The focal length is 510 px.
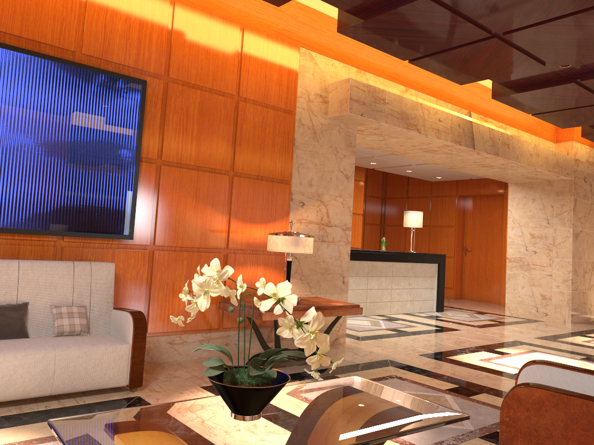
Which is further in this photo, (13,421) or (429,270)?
(429,270)

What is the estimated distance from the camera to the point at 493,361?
5799mm

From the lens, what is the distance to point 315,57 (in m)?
6.15

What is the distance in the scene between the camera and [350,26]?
16.1 feet

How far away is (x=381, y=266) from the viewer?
921 centimetres

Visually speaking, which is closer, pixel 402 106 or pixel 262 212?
pixel 262 212

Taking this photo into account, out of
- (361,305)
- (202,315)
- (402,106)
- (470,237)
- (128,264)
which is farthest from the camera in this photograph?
(470,237)

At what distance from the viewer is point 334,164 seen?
6.31 metres

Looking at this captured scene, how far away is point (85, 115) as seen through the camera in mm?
4330

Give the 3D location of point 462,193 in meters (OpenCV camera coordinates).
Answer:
(4.24, -0.21, 13.22)

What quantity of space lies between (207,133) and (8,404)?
112 inches

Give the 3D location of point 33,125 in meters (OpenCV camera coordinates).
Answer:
(-2.09, -0.61, 4.07)

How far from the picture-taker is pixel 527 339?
7.45 m

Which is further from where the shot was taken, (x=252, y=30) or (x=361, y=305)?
(x=361, y=305)

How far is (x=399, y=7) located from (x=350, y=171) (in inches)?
95.2

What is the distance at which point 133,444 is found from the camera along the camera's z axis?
1709 mm

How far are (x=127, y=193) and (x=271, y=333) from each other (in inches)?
87.8

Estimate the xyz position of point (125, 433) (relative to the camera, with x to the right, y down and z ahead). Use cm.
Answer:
(-60, 81, 179)

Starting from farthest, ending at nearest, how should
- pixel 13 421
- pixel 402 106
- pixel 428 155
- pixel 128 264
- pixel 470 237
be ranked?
pixel 470 237
pixel 428 155
pixel 402 106
pixel 128 264
pixel 13 421

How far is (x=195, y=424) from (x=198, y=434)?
0.34 feet

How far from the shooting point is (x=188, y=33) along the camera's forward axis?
5.03 metres

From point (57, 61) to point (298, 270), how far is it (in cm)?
326

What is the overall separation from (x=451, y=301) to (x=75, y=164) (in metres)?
10.4
